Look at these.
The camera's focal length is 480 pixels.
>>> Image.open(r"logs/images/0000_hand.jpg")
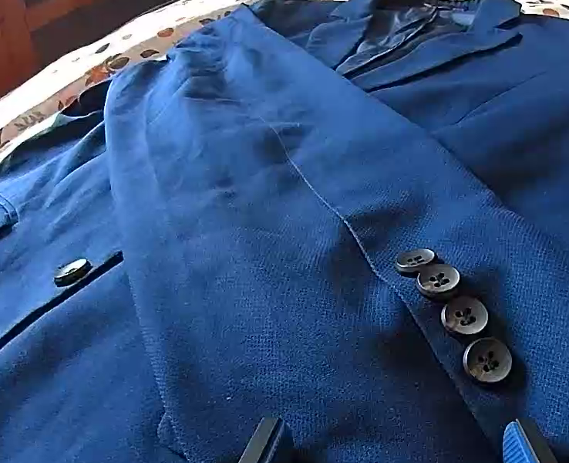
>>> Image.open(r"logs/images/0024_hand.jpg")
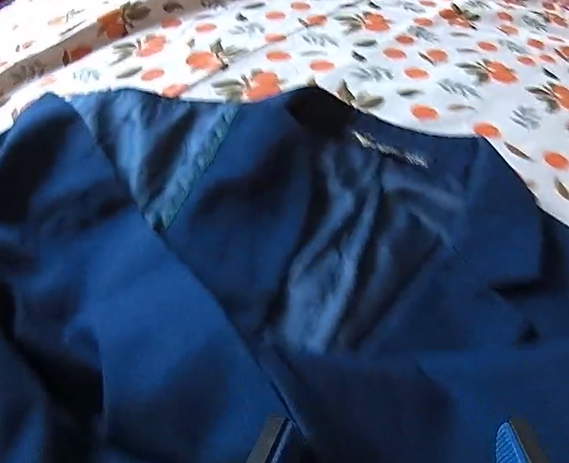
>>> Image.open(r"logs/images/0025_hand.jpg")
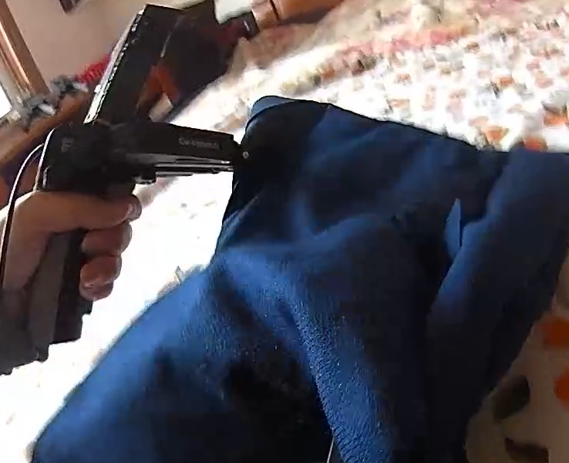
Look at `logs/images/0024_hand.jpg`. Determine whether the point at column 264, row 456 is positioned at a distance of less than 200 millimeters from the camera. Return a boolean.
true

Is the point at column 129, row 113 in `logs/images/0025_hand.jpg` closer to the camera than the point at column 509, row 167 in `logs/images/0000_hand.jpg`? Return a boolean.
false

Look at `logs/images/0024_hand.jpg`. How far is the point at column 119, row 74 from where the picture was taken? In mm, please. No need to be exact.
442 millimeters

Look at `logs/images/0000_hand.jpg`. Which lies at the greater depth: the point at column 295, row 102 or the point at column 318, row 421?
the point at column 295, row 102

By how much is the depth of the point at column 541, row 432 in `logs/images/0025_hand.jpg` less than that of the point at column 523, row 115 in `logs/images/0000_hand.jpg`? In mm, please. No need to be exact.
38 millimeters

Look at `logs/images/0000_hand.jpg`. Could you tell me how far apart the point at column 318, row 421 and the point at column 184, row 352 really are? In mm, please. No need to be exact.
49 millimeters

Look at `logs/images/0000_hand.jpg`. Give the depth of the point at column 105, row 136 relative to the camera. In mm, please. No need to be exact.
321 millimeters

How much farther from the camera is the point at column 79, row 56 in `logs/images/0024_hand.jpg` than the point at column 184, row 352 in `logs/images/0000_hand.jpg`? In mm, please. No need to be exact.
345 millimeters

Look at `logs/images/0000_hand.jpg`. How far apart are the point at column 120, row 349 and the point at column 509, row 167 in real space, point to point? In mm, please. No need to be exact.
172 millimeters

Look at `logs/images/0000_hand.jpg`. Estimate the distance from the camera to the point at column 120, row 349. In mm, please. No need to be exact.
158 millimeters

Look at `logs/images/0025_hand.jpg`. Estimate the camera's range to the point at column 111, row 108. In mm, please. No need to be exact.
287 millimeters

